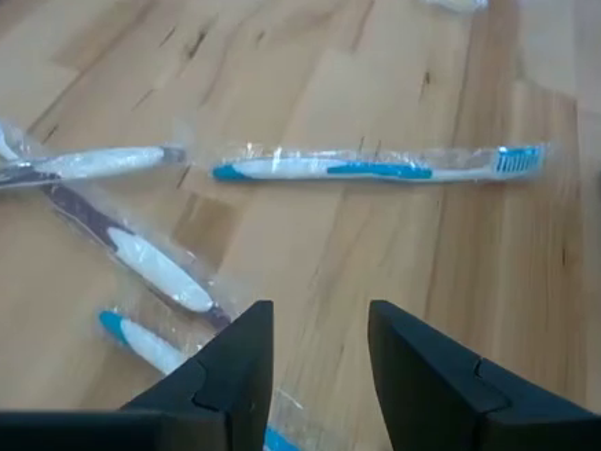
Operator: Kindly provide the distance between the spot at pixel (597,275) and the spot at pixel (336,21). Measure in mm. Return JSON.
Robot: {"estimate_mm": 238}
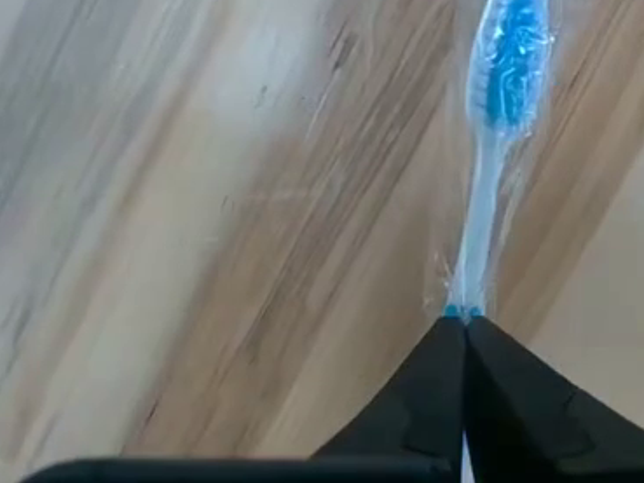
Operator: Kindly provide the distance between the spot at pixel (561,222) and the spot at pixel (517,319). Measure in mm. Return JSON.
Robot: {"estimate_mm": 24}
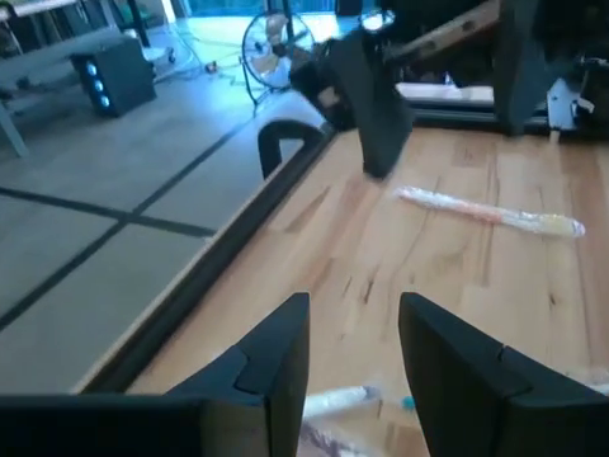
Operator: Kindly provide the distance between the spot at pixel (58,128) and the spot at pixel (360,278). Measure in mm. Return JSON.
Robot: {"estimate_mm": 3667}
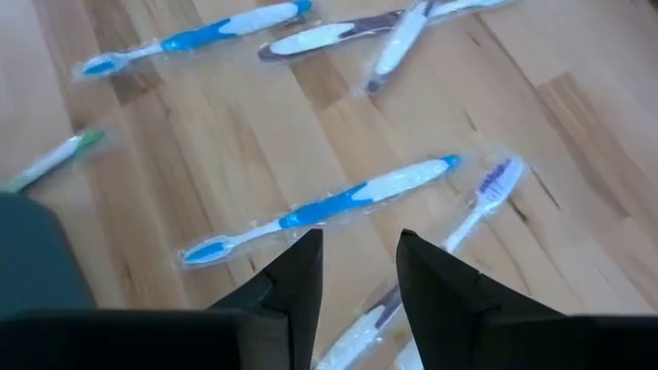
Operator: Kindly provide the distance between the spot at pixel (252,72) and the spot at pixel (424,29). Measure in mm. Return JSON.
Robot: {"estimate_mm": 126}
